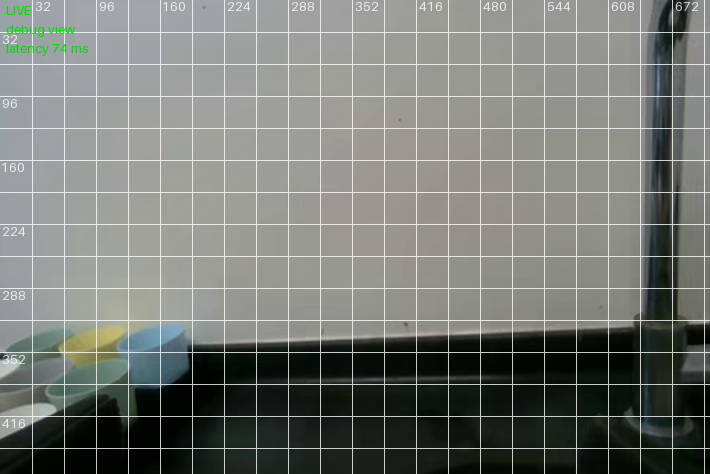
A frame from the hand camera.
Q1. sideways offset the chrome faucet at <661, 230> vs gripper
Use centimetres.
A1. 22.9 right

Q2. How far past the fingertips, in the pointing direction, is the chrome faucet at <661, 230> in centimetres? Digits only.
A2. 25.8

